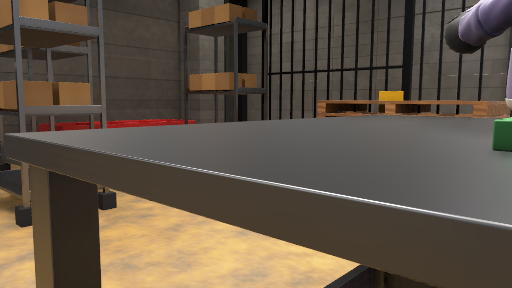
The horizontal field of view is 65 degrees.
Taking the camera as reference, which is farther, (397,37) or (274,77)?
(274,77)

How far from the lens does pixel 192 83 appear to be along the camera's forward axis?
5320 millimetres

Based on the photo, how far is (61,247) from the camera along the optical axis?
47.9cm

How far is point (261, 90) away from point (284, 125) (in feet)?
14.56

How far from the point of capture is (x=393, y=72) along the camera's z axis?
612.5cm

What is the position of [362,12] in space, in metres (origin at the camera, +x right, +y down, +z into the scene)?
(1.708, -2.109, 6.388)

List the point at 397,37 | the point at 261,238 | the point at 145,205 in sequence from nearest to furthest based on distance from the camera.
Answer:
1. the point at 261,238
2. the point at 145,205
3. the point at 397,37

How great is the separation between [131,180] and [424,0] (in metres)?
4.27

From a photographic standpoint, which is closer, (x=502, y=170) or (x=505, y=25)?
(x=502, y=170)

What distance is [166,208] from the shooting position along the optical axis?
3.31 metres

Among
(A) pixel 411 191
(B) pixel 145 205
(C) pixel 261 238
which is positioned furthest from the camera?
(B) pixel 145 205

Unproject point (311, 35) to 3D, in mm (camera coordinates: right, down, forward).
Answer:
(984, -1924, 7062)

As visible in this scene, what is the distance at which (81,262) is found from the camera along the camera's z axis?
1.635 ft

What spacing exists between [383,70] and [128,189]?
6395 mm

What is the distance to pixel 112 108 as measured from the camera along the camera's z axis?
260.36 inches

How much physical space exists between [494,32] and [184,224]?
2.44 m

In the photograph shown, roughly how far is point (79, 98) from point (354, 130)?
3107 mm

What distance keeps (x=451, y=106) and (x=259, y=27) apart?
293.1 cm

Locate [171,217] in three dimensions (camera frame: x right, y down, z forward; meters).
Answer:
(-0.648, 0.563, 3.052)

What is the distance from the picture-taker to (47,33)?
9.773 ft

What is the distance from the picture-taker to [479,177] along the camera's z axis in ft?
0.73

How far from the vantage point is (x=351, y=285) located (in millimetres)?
1114

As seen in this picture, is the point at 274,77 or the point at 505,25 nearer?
the point at 505,25
